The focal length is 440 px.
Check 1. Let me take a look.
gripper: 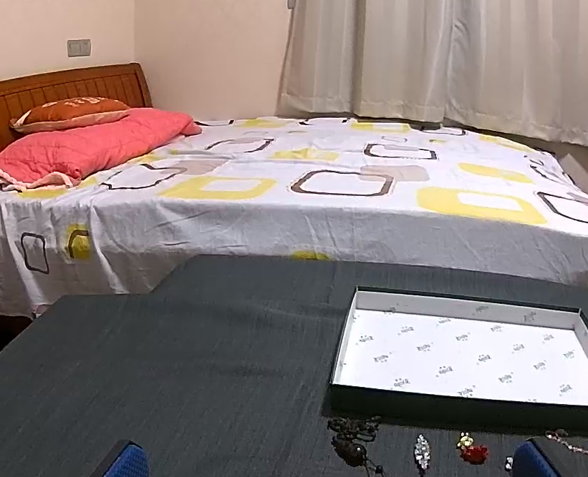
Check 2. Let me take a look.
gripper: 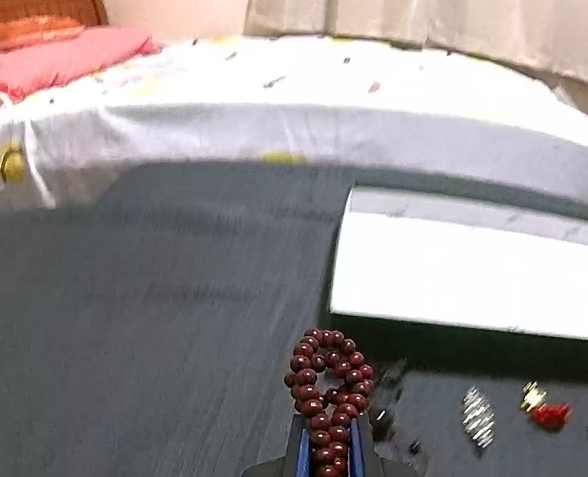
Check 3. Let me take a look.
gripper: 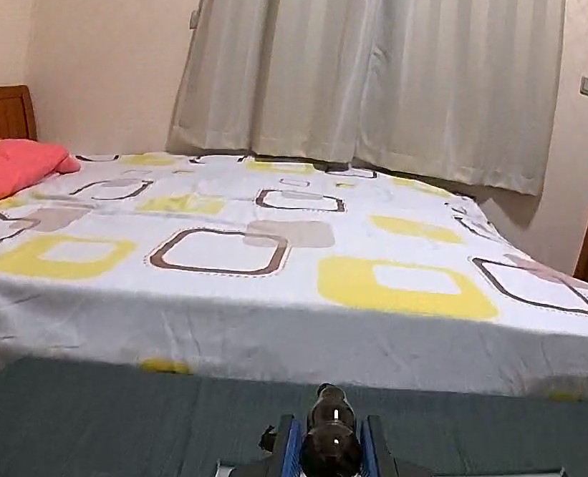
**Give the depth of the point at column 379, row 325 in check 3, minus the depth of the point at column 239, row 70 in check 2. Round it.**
-0.5 metres

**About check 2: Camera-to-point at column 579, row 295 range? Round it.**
0.3 metres

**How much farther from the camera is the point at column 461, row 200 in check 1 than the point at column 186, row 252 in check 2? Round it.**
0.5 metres

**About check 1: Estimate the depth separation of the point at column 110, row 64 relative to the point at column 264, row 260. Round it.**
1.3 metres

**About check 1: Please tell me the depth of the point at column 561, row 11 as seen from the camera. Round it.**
1.6 metres

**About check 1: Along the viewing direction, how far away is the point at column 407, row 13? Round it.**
1.8 metres

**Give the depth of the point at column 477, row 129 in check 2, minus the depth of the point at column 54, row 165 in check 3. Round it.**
-0.8 metres

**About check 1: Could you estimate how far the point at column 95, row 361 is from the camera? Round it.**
0.5 metres

